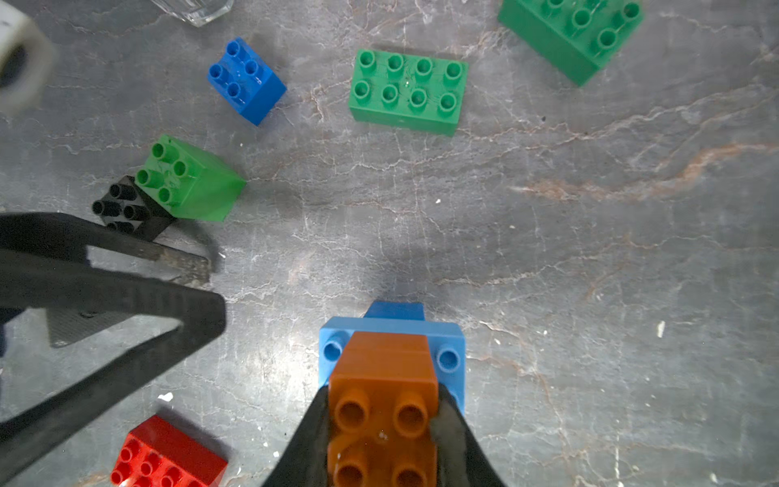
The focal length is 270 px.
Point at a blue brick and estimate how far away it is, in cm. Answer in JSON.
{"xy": [247, 83], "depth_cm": 16.6}
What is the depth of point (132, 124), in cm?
19.6
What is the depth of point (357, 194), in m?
0.177
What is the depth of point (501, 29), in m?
0.166
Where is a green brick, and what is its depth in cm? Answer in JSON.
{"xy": [407, 90], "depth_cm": 15.3}
